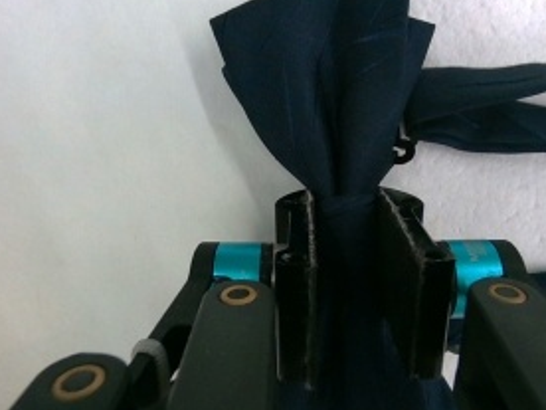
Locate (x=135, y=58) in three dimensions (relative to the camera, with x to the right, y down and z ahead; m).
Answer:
(-0.037, -0.040, 0.119)

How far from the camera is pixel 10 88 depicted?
0.398 feet

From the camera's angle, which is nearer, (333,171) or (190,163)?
(333,171)

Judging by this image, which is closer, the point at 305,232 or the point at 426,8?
the point at 305,232

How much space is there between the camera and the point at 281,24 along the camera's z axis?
0.296ft

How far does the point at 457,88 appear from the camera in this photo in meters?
0.093

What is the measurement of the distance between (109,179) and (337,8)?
7.5 cm

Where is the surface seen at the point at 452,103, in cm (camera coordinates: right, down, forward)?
(3.8, -2.1, 8.9)

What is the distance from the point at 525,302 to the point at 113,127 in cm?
10.7

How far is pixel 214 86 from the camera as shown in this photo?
11.8cm

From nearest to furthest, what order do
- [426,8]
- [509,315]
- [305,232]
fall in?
[509,315] < [305,232] < [426,8]

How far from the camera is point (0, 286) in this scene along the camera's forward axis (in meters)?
0.127

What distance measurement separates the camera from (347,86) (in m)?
0.090

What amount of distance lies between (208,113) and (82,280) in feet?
0.194

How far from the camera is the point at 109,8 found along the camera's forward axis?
0.388 feet

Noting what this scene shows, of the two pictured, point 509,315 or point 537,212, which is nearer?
point 509,315

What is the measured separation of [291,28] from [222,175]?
4.5 centimetres

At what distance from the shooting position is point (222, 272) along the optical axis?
0.273 ft

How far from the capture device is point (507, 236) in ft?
0.376

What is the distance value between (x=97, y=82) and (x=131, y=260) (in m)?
0.050

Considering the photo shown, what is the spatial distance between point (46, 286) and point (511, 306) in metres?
0.119

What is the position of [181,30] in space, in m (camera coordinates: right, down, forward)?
(-0.024, -0.047, 0.117)

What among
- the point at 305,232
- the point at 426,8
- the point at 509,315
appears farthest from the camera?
the point at 426,8
